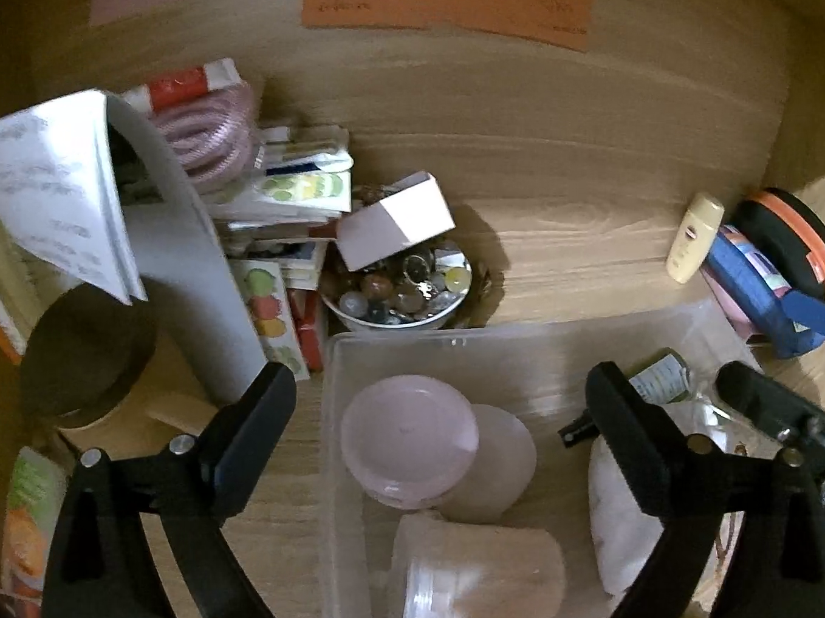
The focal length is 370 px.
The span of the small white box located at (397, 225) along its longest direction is 70 mm.
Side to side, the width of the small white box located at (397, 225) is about 34 mm.
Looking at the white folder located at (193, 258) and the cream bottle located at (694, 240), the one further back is the cream bottle.
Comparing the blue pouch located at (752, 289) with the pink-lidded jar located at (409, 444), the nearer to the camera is the pink-lidded jar.
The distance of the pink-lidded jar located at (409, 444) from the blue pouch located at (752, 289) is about 349 mm.
